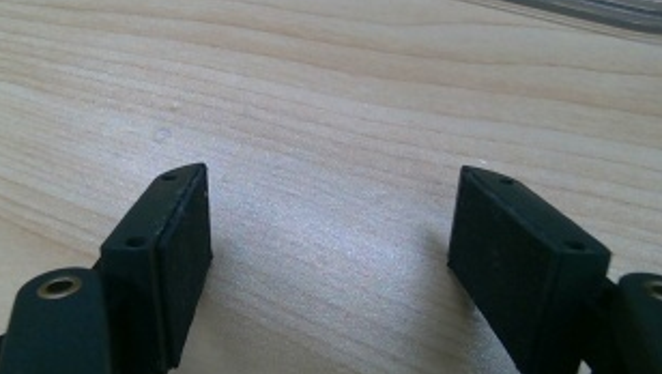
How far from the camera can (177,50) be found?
0.463ft

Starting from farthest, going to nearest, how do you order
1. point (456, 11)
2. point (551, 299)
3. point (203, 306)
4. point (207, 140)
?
point (456, 11) → point (207, 140) → point (203, 306) → point (551, 299)

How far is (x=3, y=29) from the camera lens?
139 millimetres

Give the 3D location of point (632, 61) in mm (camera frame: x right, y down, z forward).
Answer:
(96, -40, 156)

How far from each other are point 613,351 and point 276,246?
0.071 metres

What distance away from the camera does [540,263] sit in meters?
0.073

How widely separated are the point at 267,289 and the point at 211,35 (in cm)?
8.4

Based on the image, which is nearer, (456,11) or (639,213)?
(639,213)

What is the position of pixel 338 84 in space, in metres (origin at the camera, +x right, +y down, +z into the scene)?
(0.002, -0.031, 0.140)

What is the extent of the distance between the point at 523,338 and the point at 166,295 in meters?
0.056

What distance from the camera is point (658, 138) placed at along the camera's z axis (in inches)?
5.59

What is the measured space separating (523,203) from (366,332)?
46 mm

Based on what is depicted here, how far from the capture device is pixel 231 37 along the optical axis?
0.477 ft

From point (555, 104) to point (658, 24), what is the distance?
5.3 centimetres

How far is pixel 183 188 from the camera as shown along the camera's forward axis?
8.0 cm

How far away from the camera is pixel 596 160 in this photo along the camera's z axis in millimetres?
136

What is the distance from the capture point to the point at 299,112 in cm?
13.4

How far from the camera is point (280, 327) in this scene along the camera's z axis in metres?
0.105

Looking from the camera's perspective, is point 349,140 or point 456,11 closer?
point 349,140

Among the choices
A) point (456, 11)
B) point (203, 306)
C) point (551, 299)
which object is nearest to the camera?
point (551, 299)

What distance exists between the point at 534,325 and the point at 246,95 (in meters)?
0.096

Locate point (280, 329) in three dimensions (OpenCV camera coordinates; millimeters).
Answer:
(-12, 32, 105)

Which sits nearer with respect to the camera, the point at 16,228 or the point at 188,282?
the point at 188,282
